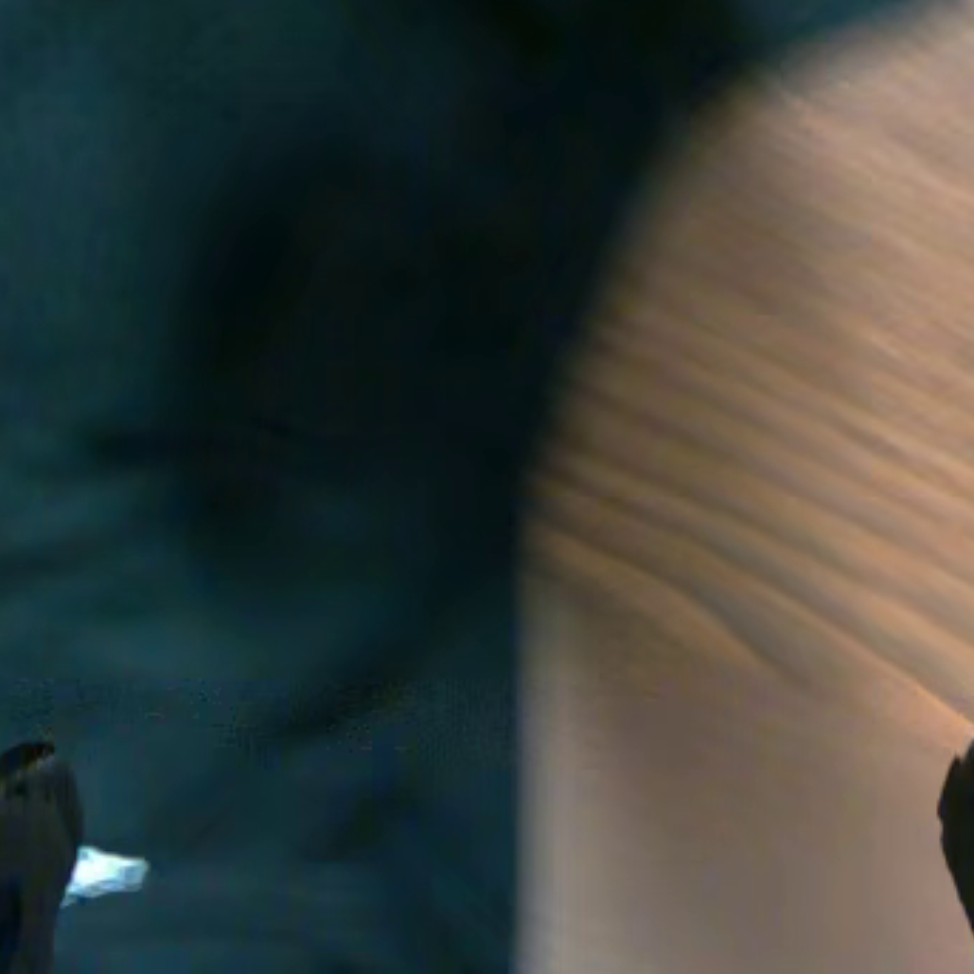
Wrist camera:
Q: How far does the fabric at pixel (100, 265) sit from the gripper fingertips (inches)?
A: 6.7 inches
